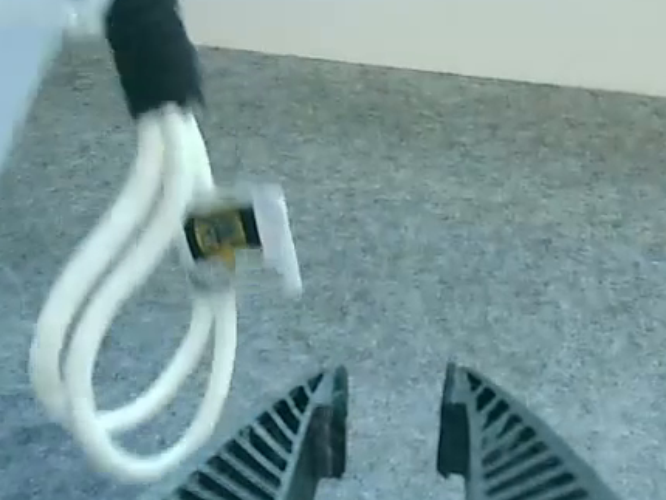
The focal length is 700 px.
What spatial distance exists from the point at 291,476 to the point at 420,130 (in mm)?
332

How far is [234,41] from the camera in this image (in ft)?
1.556

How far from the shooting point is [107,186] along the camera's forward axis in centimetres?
36.1

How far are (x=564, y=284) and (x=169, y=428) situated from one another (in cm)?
18.1

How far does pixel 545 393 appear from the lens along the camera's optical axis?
10.58 inches

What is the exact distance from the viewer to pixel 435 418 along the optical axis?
25.8 centimetres

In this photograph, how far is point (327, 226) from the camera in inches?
13.44

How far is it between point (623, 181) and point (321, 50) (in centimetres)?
21.5

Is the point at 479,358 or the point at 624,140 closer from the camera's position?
the point at 479,358

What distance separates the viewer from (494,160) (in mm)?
389

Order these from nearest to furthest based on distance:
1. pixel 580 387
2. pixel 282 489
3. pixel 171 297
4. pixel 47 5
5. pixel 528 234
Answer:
pixel 282 489 → pixel 47 5 → pixel 580 387 → pixel 171 297 → pixel 528 234

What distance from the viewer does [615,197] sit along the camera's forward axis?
0.365m

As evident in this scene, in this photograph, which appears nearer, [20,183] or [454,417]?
[454,417]

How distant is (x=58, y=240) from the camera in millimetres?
330

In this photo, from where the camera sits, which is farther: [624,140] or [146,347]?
[624,140]

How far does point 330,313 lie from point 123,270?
0.506ft

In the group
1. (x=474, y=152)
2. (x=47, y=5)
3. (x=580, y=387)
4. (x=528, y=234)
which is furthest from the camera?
(x=474, y=152)

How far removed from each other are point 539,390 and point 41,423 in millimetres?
184

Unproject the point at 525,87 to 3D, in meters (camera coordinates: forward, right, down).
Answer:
(0.452, 0.127, -0.108)

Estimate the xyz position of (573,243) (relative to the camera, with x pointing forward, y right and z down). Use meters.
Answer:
(0.336, 0.119, -0.003)

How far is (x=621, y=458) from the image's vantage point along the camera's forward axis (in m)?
0.247

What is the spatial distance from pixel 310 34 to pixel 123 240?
34.0 centimetres

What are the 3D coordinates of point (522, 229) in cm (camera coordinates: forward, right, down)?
(34.2, 9.5, -1.0)
